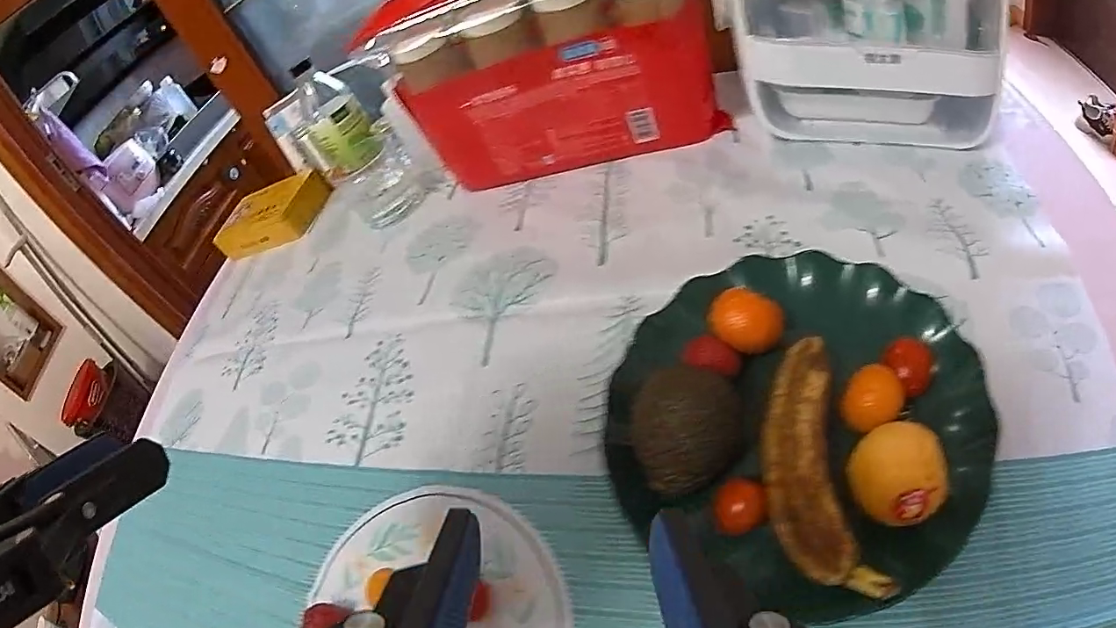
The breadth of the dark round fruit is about 6.4 cm.
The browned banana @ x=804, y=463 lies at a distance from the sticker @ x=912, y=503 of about 6.2 cm.
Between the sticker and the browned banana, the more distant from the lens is the browned banana.
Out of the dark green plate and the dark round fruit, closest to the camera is the dark round fruit.
